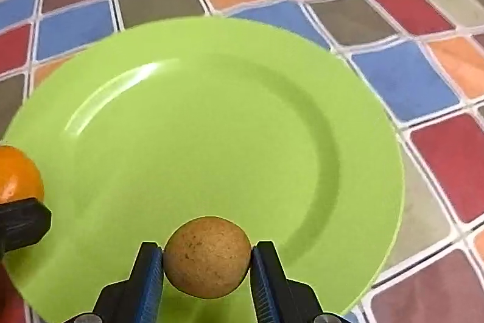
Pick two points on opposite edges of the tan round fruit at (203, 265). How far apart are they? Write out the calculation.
Actual size ≈ 2.7 cm
Endpoints: (196, 297), (216, 217)
Size in the image = √((216 − 196)² + (297 − 217)²) = 82 px
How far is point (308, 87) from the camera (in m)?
0.220
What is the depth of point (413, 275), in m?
0.161
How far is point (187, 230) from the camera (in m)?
0.122
